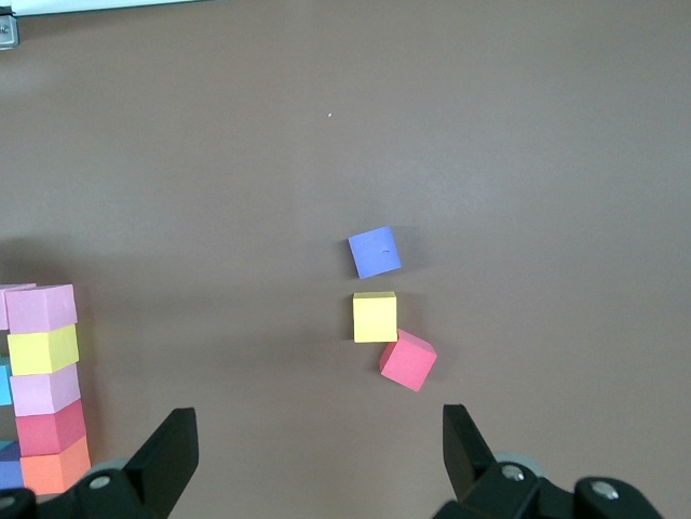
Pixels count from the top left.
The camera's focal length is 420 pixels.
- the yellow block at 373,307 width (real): 2.2 inches
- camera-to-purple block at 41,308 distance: 23.6 inches
